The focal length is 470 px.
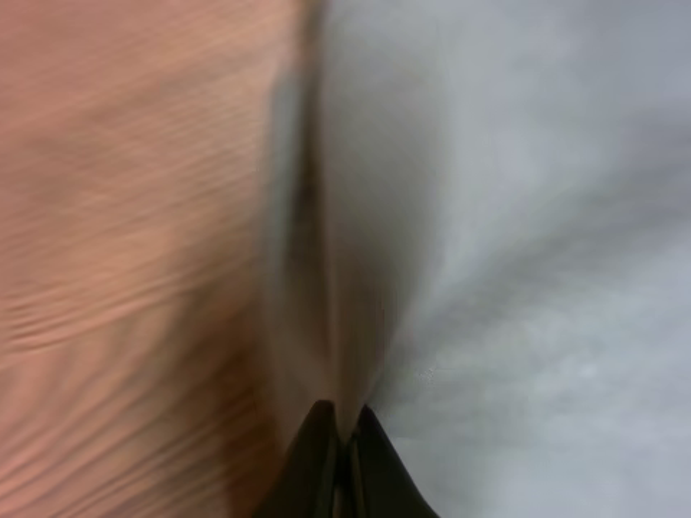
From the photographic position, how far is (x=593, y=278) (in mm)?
202

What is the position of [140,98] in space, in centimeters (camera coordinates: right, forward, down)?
(-8.8, 20.0, -6.9)

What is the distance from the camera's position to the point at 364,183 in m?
0.20

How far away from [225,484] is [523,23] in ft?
0.78

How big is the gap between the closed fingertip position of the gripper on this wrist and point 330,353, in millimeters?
107

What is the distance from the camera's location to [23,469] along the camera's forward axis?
0.20 meters

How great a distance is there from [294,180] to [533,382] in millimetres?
135

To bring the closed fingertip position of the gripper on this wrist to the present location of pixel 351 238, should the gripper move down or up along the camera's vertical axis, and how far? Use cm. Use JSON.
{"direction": "up", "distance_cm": 4.3}

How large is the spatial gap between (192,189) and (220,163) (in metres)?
0.02

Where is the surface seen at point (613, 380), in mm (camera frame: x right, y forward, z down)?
(117, 203, 53)

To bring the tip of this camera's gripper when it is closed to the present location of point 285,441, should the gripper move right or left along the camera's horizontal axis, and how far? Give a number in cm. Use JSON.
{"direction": "left", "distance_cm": 2.5}

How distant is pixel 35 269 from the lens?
0.664 feet

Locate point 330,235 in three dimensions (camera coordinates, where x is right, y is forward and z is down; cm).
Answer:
(-0.6, 20.1, -1.0)

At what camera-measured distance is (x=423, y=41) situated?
19.9cm

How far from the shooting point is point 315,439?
0.07m

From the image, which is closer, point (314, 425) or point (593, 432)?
point (314, 425)

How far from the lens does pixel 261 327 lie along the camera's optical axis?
20.4 centimetres

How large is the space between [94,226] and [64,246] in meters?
0.02

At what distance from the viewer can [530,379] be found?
7.97 inches

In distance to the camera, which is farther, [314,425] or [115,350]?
[115,350]

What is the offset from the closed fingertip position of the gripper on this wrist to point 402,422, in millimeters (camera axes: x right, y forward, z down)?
(26, 108, 37)

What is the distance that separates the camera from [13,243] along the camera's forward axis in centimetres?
20.2

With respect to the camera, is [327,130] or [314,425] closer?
[314,425]

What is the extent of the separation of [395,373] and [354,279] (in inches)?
1.74

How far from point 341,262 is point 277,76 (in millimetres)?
84
